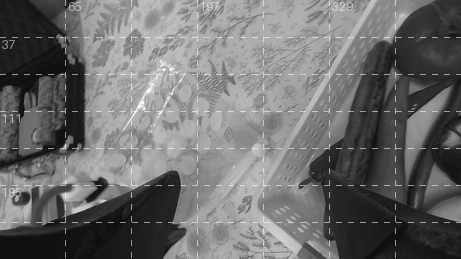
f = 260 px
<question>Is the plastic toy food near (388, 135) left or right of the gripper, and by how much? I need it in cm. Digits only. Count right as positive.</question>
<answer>13.4</answer>
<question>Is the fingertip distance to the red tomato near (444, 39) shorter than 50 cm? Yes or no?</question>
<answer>yes</answer>
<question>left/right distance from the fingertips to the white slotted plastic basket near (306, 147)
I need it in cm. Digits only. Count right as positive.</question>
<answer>6.2</answer>
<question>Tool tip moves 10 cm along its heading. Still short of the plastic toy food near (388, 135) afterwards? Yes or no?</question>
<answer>no</answer>
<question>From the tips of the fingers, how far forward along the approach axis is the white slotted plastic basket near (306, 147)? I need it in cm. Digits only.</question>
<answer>10.0</answer>
